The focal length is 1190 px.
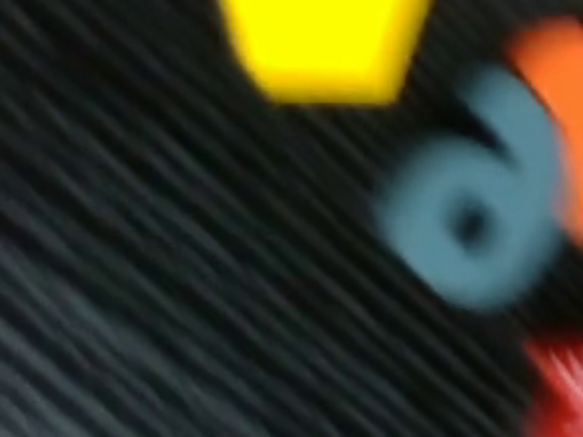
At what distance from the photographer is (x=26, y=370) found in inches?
8.52

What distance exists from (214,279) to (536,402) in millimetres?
71

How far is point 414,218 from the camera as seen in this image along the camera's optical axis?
0.222 meters

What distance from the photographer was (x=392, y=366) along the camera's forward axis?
9.09 inches

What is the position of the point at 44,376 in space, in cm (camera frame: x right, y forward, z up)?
(-4.5, 21.8, -2.9)

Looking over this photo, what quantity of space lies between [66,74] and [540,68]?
86mm

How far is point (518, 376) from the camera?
23.7 cm

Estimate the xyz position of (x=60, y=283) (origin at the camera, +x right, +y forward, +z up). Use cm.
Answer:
(-4.1, 21.4, -1.2)

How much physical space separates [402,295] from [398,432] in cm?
2.8

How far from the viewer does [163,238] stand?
21.6 centimetres

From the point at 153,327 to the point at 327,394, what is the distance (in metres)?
0.037

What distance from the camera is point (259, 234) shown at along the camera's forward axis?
0.219 metres

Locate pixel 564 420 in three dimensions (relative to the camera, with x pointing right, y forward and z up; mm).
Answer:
(55, 241, -41)

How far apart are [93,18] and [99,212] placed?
0.111 ft

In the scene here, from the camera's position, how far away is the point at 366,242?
22.4 cm

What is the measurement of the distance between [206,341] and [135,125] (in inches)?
1.67

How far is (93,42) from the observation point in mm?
207

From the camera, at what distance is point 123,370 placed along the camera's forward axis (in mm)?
220
